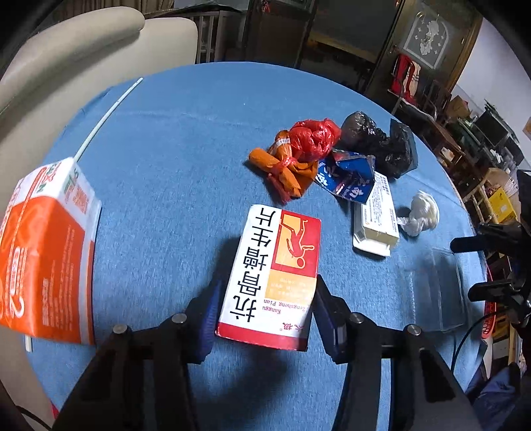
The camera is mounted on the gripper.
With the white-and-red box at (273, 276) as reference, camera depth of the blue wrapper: farther.
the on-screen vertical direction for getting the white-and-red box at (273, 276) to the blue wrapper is up
